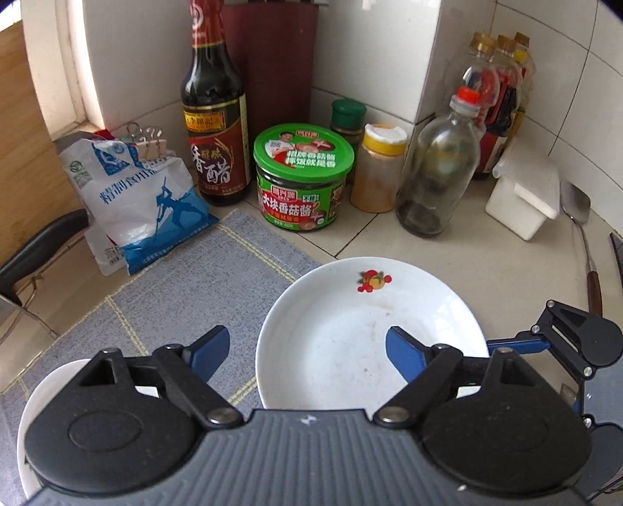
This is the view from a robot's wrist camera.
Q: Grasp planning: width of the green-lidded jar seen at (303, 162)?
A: Somewhere near 88 mm.
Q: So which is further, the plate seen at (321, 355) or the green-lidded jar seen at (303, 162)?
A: It's the green-lidded jar.
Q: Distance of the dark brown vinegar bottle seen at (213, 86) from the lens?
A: Maybe 228 mm.
